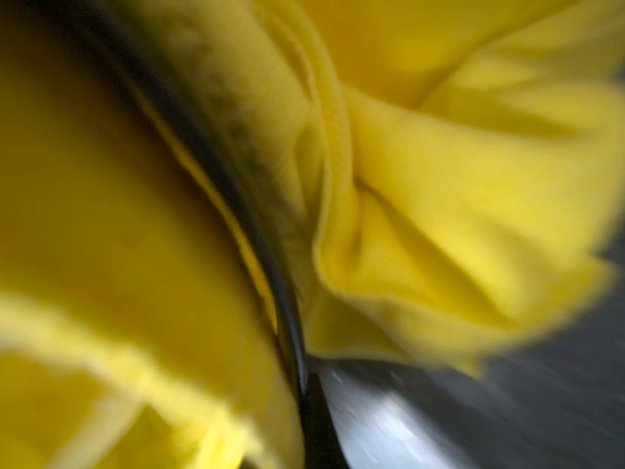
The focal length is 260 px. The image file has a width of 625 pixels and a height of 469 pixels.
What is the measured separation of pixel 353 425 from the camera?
113 millimetres

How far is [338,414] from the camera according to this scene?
117 mm

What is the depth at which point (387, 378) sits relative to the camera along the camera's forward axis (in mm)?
104

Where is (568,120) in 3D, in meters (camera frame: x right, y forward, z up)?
(0.055, 0.060, 0.023)

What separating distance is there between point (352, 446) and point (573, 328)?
0.090 m

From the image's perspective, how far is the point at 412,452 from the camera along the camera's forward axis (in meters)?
0.099

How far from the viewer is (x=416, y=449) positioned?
0.098 meters

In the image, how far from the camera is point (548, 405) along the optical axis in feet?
0.258

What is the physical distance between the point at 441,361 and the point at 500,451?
27 mm

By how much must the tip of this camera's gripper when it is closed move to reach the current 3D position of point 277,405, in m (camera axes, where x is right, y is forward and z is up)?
(-0.004, -0.026, 0.008)

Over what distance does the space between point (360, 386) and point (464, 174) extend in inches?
3.42

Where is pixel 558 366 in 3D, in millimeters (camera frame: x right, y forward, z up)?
(68, 77, -34)

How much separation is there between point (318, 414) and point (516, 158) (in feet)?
0.255

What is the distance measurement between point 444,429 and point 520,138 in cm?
8.9

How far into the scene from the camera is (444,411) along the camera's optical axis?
0.306 ft

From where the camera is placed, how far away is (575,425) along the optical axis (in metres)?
0.076

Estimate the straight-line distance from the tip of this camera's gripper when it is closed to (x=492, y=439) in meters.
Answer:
0.063

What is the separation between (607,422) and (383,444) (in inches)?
2.61

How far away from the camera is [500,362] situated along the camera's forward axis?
0.085 m

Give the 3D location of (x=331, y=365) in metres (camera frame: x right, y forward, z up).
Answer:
(0.008, 0.117, -0.054)
